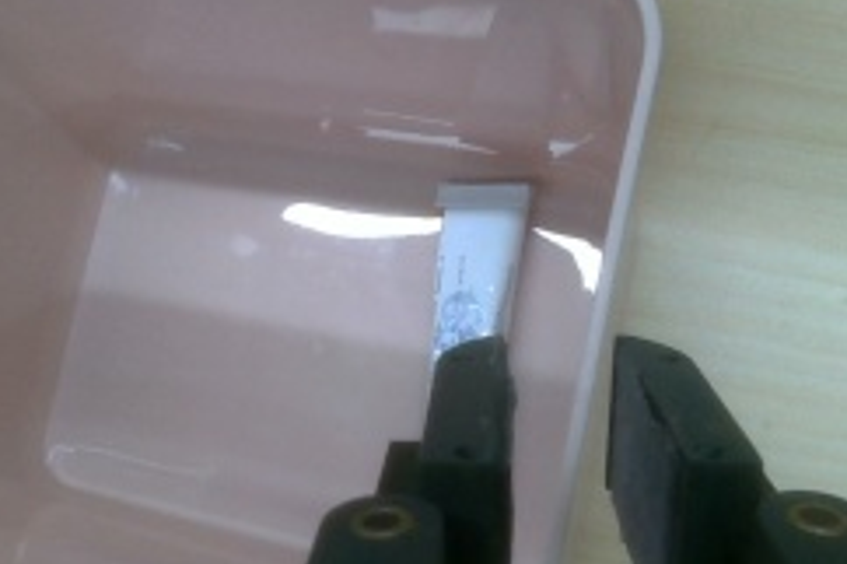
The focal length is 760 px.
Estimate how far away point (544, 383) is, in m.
0.249
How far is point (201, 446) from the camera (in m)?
0.271
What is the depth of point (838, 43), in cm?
25.4
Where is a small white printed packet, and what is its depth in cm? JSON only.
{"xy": [474, 278], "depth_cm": 24.9}
